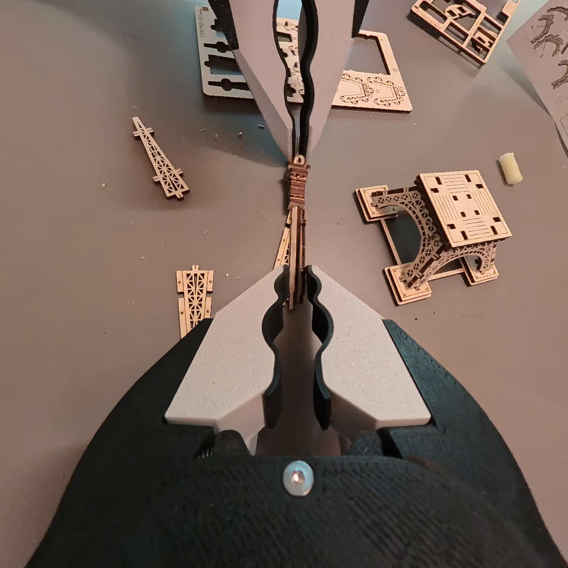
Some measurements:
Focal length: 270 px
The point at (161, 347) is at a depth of 14cm.
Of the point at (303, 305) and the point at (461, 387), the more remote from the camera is the point at (303, 305).
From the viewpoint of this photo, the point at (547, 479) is 14cm away.
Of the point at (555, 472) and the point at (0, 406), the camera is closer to the point at (0, 406).
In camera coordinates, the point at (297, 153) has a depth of 18cm.
